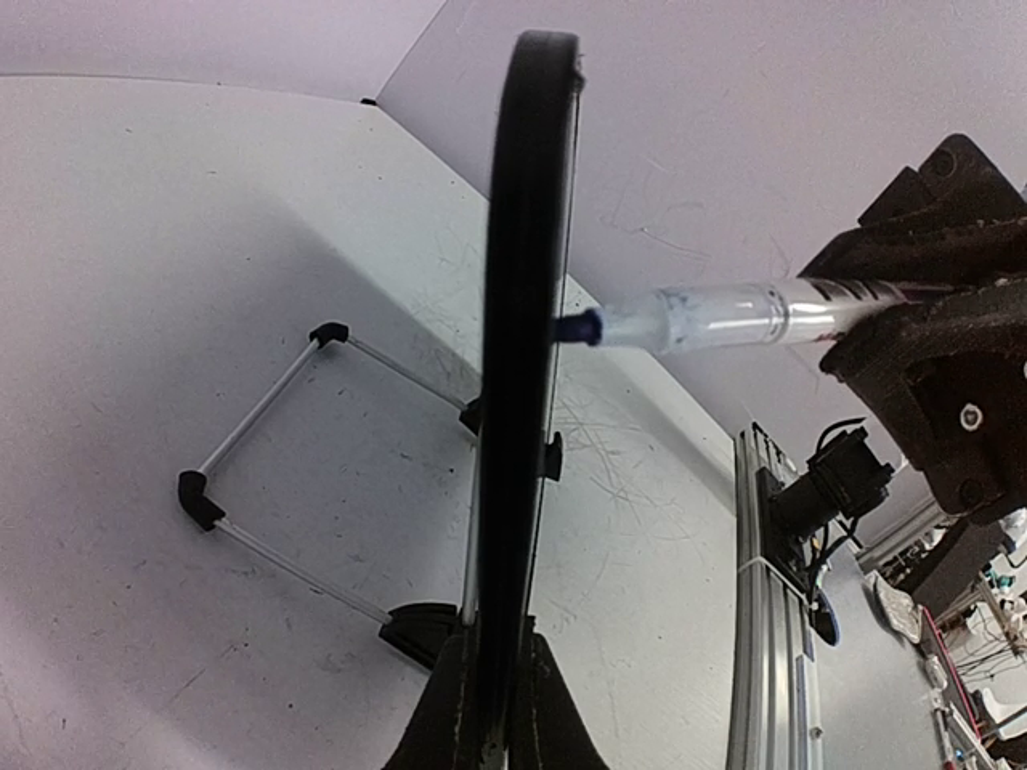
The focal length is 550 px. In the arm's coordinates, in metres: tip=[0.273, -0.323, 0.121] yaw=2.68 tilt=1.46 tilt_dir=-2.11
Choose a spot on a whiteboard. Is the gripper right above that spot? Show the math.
Whiteboard: at (522, 321)
Where the gripper would land: (294, 761)
Offset right in the image: about -0.041 m (as if seen from straight overhead; perspective puts the point's pixel right of the landing spot)
Offset up in the image: about -0.008 m (as if seen from straight overhead; perspective puts the point's pixel above the landing spot)
Image right, in the arm's axes = (cos(yaw), sin(yaw)) = (cos(2.68), sin(2.68)) = (-0.895, 0.445)
Image up, in the arm's axes = (-sin(yaw), cos(yaw)) = (-0.445, -0.895)
Move = offset right * image right + offset up * image up = -0.041 * (-0.895, 0.445) + (-0.008) * (-0.445, -0.895) = (0.040, -0.011) m
Target = tip + move = (0.273, -0.323) + (0.040, -0.011) = (0.313, -0.334) m
Length of the move = sqrt(0.040^2 + (-0.011)^2) = 0.041 m
Lined up (within 0.02 m)? 0.041 >= 0.02, so no
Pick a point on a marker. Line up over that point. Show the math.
Marker: at (706, 315)
Where the gripper would land: (294, 761)
Offset right in the image: about -0.015 m (as if seen from straight overhead; perspective puts the point's pixel right of the landing spot)
Offset up in the image: about 0.013 m
Image right, in the arm's axes = (cos(yaw), sin(yaw)) = (cos(2.68), sin(2.68)) = (-0.895, 0.445)
Image up, in the arm's axes = (-sin(yaw), cos(yaw)) = (-0.445, -0.895)
Move = offset right * image right + offset up * image up = -0.015 * (-0.895, 0.445) + 0.013 * (-0.445, -0.895) = (0.008, -0.018) m
Target = tip + move = (0.273, -0.323) + (0.008, -0.018) = (0.281, -0.341) m
Length of the move = sqrt(0.008^2 + (-0.018)^2) = 0.01970 m
Lined up to begin with (within 0.02 m)? 0.01970 < 0.02, so yes
